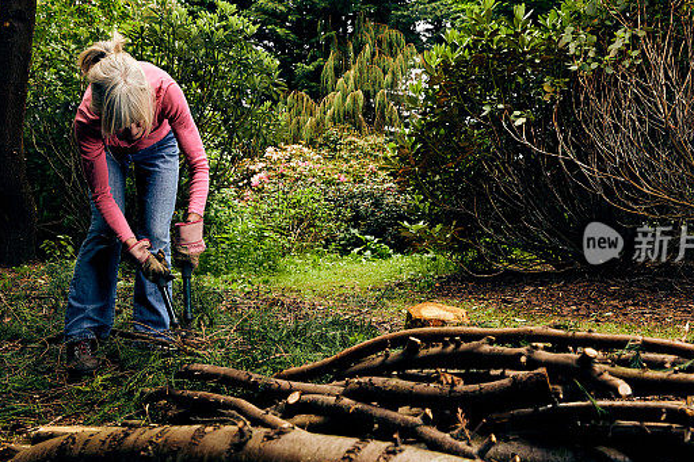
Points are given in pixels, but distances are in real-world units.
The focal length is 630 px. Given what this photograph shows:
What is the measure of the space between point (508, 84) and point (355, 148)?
6.31 metres

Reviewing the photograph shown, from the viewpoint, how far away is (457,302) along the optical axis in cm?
561

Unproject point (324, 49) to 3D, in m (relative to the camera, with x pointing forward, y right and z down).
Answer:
(18.59, -0.66, -5.31)

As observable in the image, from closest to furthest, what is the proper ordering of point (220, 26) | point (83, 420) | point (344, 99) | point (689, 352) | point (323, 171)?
point (689, 352) < point (83, 420) < point (220, 26) < point (323, 171) < point (344, 99)

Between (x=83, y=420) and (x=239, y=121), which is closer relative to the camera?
(x=83, y=420)

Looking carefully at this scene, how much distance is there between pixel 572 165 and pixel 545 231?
2.14ft

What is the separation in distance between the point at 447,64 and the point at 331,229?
4.23m

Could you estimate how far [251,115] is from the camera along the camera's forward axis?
7.82m

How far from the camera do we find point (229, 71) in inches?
296

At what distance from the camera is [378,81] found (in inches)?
539

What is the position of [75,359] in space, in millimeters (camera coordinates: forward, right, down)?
(3200, -1387, 657)

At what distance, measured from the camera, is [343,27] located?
20.2m

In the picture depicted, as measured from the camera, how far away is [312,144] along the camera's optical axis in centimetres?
1272

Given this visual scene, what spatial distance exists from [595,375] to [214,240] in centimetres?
648

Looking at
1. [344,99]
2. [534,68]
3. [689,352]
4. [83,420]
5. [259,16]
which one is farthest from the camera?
[259,16]

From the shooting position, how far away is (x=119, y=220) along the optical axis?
10.3 ft

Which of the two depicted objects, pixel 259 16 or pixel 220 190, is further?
pixel 259 16

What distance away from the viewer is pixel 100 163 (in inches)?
125

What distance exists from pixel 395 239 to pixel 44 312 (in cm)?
622

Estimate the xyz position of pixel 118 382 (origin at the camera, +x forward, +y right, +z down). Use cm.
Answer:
(304, -111, 74)

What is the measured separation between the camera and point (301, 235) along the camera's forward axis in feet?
31.7

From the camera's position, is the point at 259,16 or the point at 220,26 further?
the point at 259,16

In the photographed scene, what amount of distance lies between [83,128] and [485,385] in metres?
2.42
